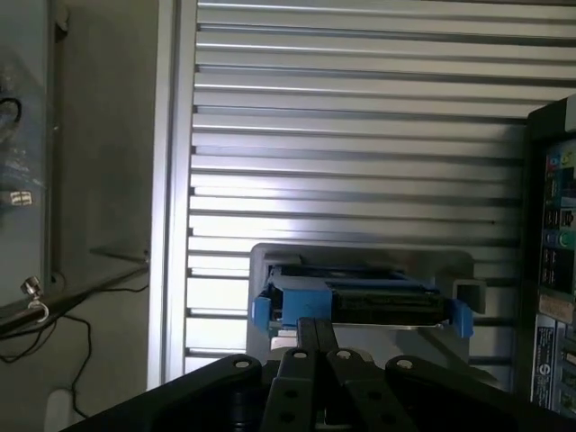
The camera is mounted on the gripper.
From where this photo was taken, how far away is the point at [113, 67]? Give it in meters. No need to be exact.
It's roughly 1.18 m from the lens.

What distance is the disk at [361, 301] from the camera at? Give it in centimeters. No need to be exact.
19 cm.

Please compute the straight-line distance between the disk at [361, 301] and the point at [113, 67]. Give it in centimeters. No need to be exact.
That's roughly 129 cm.

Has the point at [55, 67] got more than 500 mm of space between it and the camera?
Yes.

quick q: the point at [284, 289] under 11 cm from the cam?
No.

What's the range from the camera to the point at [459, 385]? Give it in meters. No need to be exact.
Close to 0.09 m.

